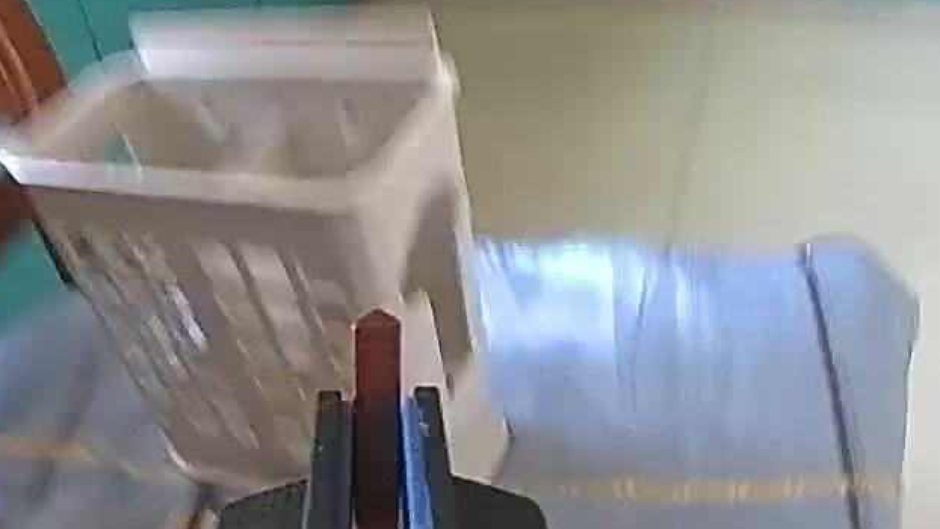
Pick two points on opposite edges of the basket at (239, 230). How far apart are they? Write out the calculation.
Actual span: about 12.0 cm
Edge pixels: (75, 283), (469, 223)
Span in pixels = sqrt((469 - 75)^2 + (283 - 223)^2) = 399 px
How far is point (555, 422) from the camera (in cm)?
30.6
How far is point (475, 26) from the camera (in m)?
1.433
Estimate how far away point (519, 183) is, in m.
1.109
